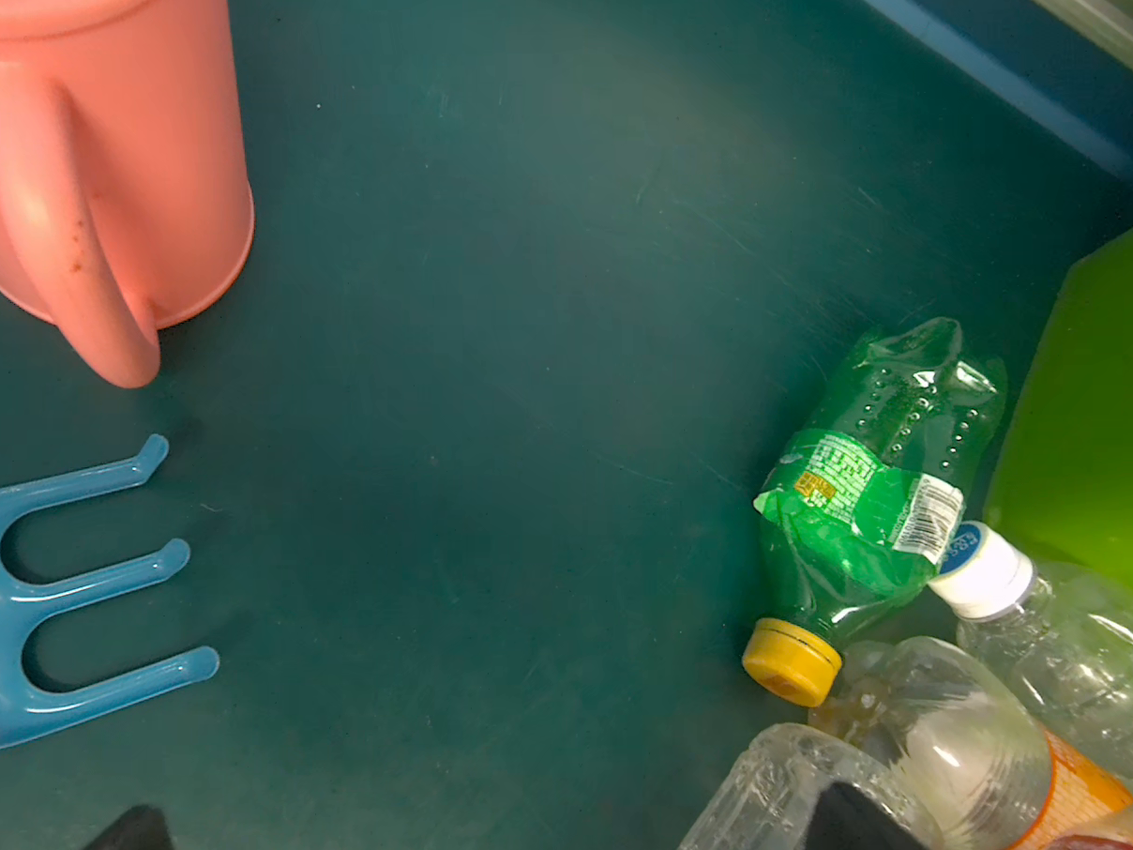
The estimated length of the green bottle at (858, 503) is 5.9 inches.
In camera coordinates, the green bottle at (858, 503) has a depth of 9.6 inches.
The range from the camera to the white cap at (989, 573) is 9.4 inches.
